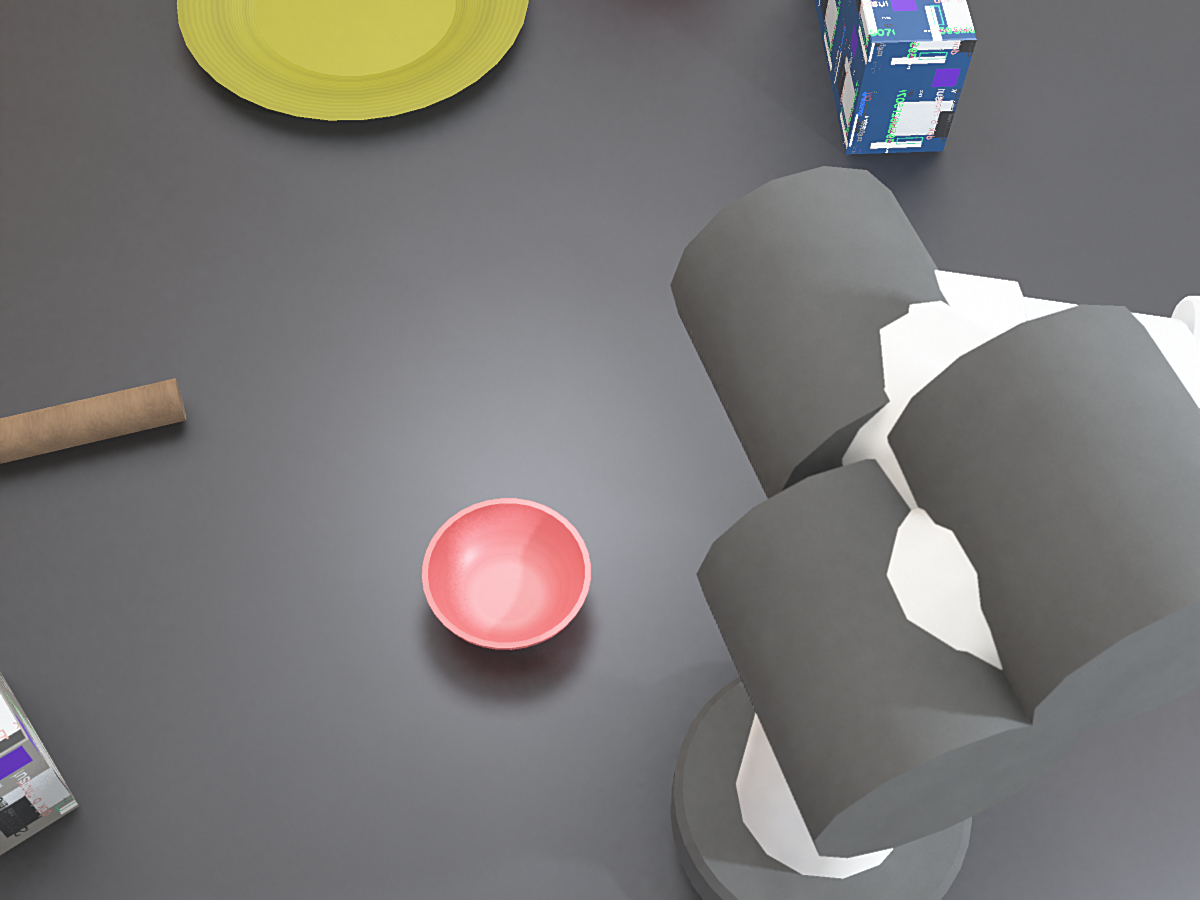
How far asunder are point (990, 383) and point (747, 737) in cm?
27.5

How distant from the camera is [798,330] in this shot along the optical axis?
63.6 centimetres

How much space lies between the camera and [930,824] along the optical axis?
2.068 feet

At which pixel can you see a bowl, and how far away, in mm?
(506, 573), 851 mm

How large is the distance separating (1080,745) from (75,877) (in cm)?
50.8

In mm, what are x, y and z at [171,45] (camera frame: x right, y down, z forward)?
(-290, -274, 1063)

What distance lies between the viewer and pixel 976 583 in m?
0.564

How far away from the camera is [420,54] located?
41.68 inches

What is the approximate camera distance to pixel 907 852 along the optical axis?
743 mm

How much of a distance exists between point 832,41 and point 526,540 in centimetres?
42.3

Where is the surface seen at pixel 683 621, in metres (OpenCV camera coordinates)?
(0.045, 0.092, 0.843)

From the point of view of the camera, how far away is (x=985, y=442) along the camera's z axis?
1.833ft

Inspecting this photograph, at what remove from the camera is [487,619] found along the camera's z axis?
2.743 ft

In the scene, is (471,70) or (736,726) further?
(471,70)

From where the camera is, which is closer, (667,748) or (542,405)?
(667,748)

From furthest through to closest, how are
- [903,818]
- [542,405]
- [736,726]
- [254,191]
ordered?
[254,191]
[542,405]
[736,726]
[903,818]

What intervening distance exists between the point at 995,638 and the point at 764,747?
144 millimetres

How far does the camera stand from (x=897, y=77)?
96.8 centimetres
